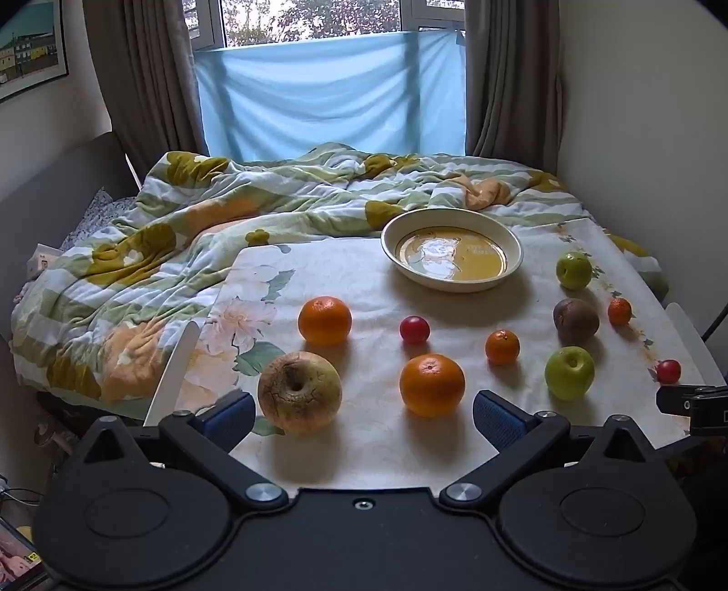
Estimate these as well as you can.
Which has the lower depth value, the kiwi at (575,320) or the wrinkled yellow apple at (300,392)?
the wrinkled yellow apple
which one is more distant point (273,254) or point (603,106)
point (603,106)
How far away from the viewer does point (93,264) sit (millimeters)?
748 millimeters
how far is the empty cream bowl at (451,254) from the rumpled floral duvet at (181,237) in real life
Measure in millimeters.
839 millimeters
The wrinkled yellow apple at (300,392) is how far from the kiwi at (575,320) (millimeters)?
303 millimeters
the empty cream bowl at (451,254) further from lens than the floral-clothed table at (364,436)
yes
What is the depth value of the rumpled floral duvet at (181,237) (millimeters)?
924 millimeters
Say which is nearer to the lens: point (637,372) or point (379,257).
point (637,372)
